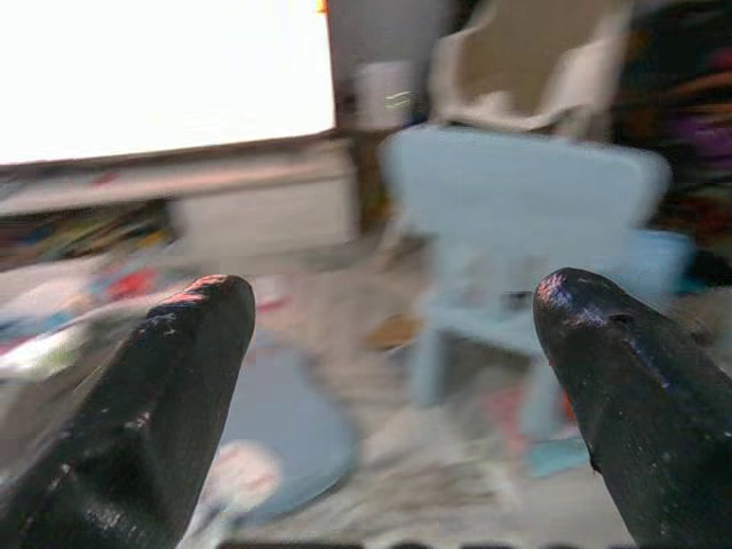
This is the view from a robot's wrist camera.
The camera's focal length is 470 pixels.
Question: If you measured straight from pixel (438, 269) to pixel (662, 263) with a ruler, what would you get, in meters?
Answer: 0.482 m.

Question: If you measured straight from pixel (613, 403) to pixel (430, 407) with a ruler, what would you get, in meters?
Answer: 0.983 m.

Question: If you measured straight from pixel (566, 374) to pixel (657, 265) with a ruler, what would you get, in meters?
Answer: 1.010 m.

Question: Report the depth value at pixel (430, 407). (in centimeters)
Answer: 101.4 cm.

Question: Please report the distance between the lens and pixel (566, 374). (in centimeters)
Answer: 9.1 cm.

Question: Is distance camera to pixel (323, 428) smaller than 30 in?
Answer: No.

